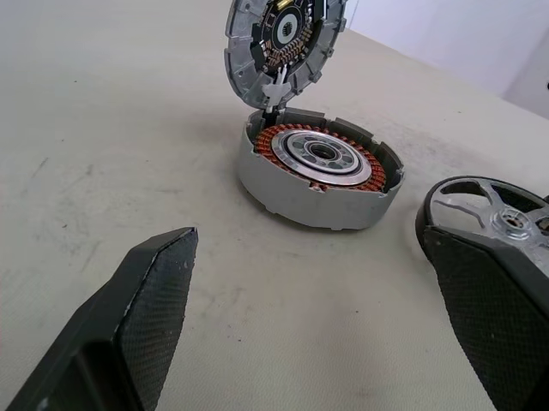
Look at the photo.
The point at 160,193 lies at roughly 16.6cm from the camera.
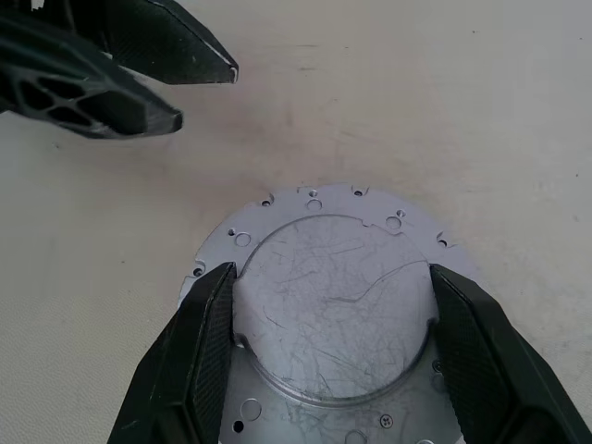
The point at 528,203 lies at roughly 15.8cm from the camera.
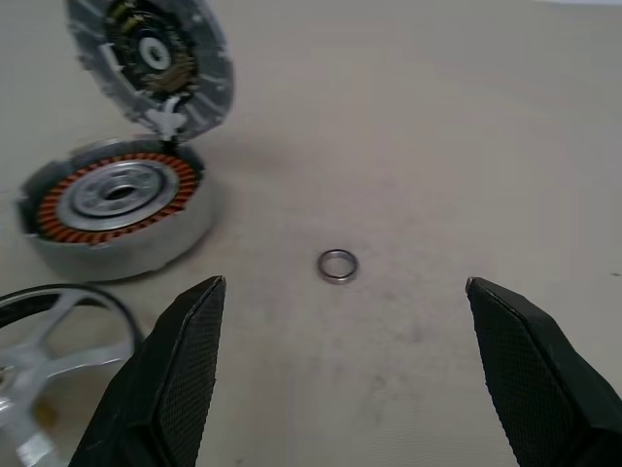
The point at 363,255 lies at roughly 18.4cm from the camera.
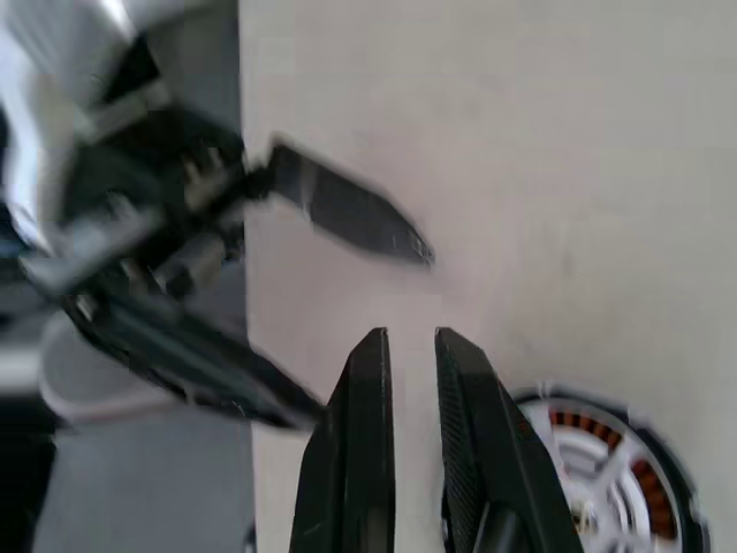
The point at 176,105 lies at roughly 14.9cm from the camera.
